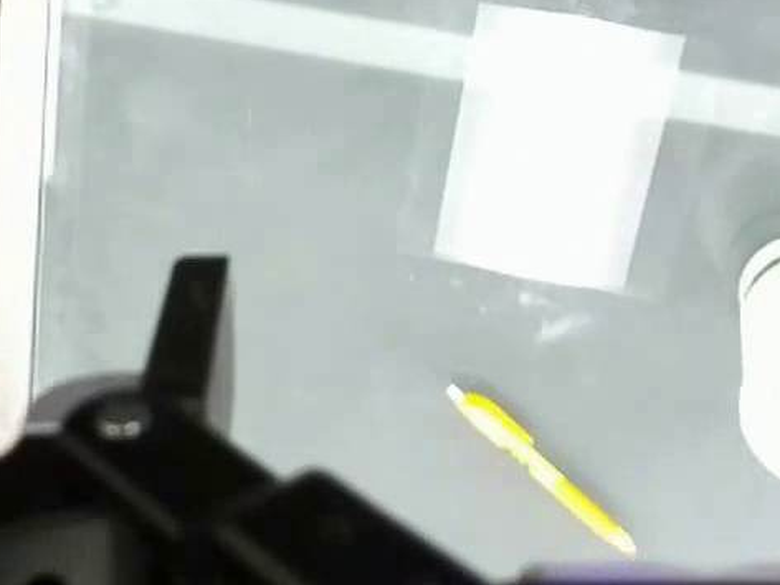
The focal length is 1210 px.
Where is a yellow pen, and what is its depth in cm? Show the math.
Position in the image: (483, 412)
Edges: (450, 383), (635, 550)
Apparent size = √((635 − 450)² + (550 − 383)²) = 249 px
Physical size ≈ 14.5 cm
Distance = focal length × physical size / apparent size = 1210 × 14.5 / 249 = 70.5 cm
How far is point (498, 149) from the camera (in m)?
0.607
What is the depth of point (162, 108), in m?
0.625
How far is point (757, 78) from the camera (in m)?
0.574
